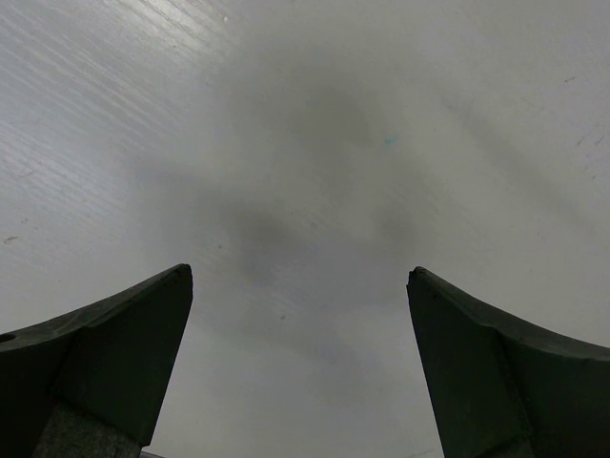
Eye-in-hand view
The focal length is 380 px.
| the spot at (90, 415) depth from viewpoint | 8.3 cm. |
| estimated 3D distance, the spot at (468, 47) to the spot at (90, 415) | 21.0 cm. |
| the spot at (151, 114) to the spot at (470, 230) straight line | 18.8 cm. |
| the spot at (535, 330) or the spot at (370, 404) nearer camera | The spot at (535, 330). |
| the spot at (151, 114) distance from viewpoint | 17.0 cm. |
